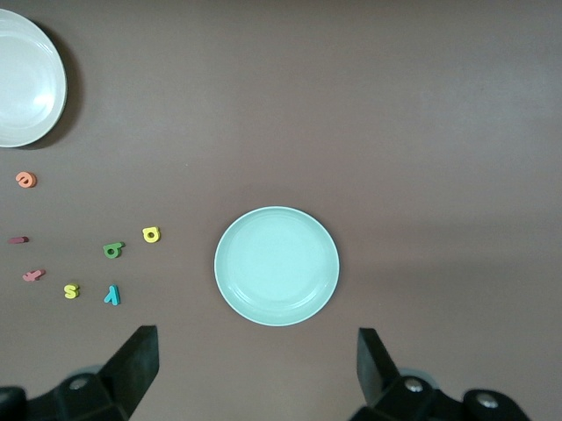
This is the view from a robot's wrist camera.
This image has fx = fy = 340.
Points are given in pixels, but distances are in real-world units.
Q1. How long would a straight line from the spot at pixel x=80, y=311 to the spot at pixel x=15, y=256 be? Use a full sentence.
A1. The estimated distance from the spot at pixel x=15, y=256 to the spot at pixel x=80, y=311 is 14.4 cm.

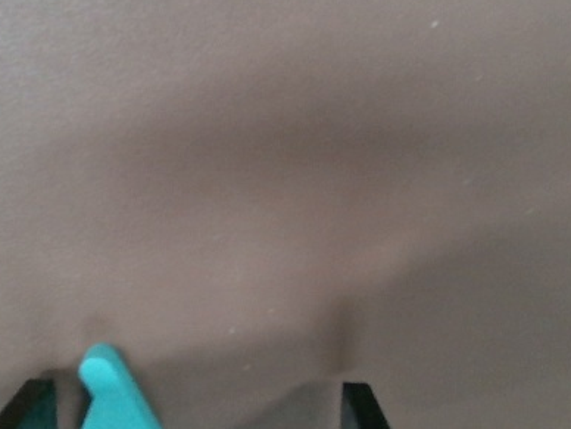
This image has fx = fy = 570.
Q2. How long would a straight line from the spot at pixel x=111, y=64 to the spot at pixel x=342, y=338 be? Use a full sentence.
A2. The estimated distance from the spot at pixel x=342, y=338 to the spot at pixel x=111, y=64 is 9.5 cm.

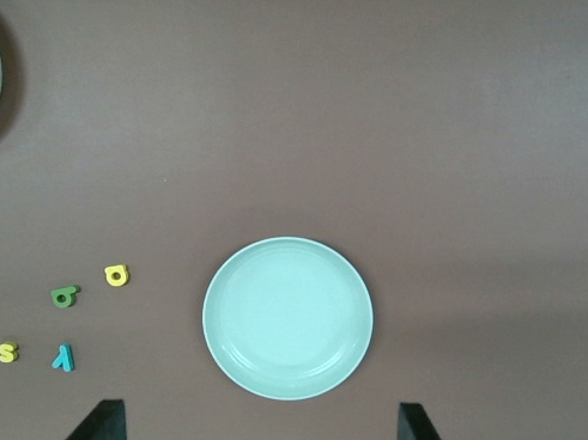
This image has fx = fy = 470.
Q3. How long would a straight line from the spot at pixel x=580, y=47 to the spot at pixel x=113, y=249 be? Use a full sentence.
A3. The estimated distance from the spot at pixel x=113, y=249 to the spot at pixel x=580, y=47 is 58.2 cm.

